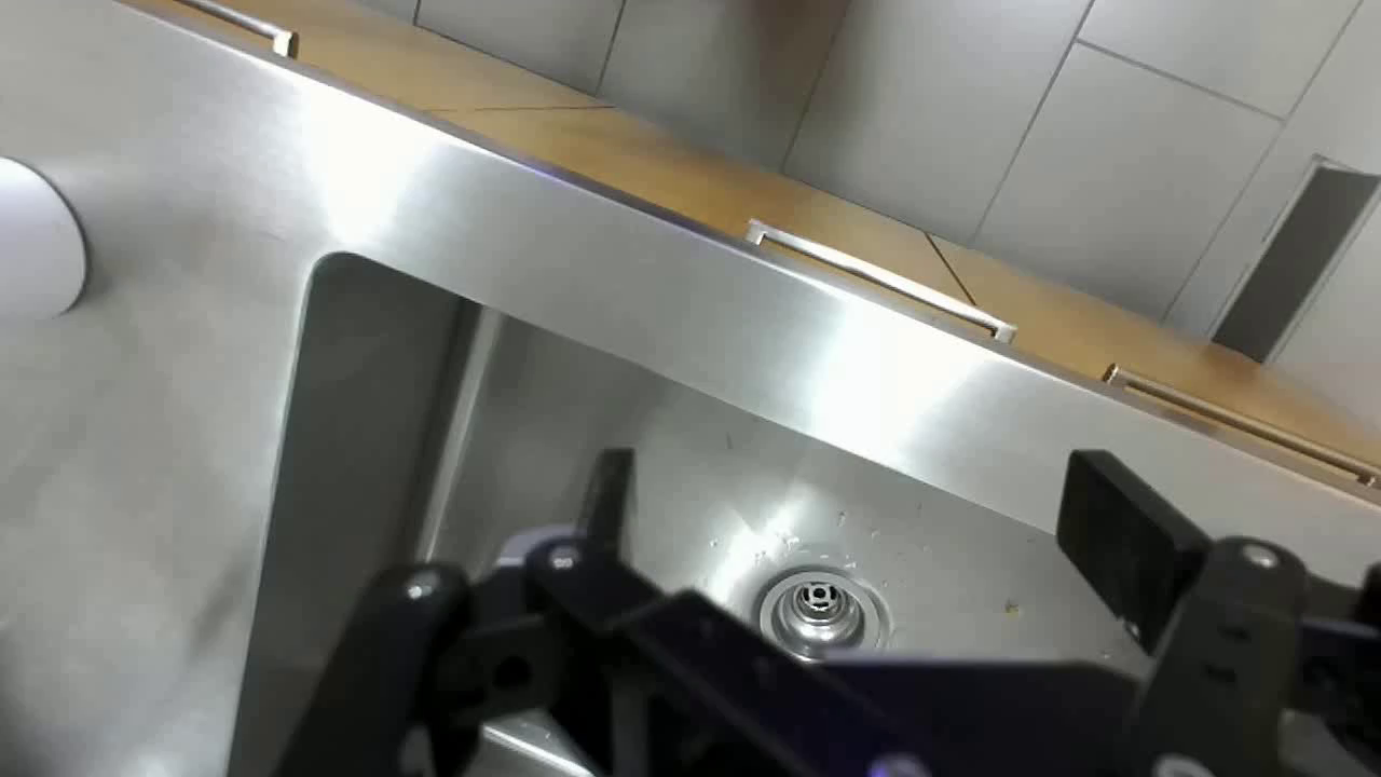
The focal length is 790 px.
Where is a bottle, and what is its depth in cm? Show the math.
Position in the image: (32, 243)
Edges: (45, 177), (45, 317)
Span in pixels = 317 - 177 = 140 px
Real span ~ 7.6 cm
Distance from the camera = focal length * real span / span in pixels = 790 * 7.6 / 140 = 42.9 cm
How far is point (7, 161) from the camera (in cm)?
42.6
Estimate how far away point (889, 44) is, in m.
0.848
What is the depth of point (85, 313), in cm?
45.6
